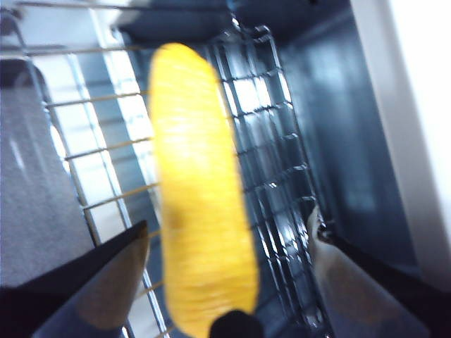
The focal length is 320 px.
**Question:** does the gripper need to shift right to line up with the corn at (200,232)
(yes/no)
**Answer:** No

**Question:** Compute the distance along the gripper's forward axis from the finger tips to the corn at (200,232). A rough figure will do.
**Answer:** 1 centimeter

